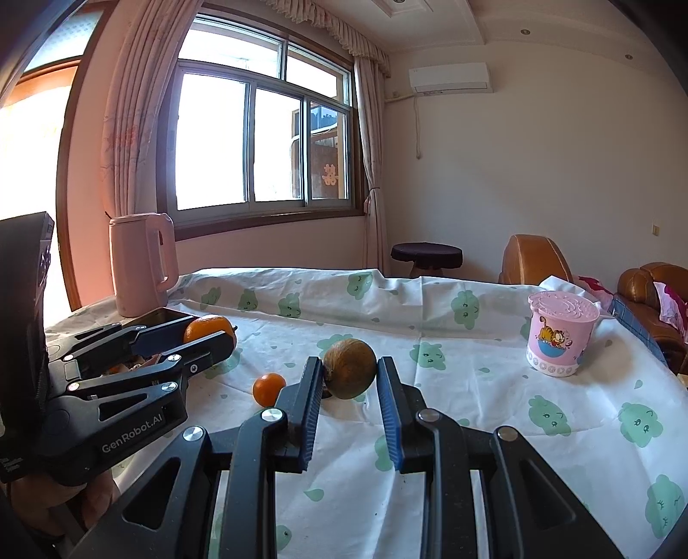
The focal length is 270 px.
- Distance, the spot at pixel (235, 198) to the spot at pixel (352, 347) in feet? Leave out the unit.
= 5.3
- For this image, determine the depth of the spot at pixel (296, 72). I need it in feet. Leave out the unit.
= 5.1
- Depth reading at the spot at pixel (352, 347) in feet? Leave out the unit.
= 0.4
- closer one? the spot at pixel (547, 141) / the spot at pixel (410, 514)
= spot at pixel (410, 514)
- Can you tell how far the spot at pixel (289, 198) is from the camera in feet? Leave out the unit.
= 5.9
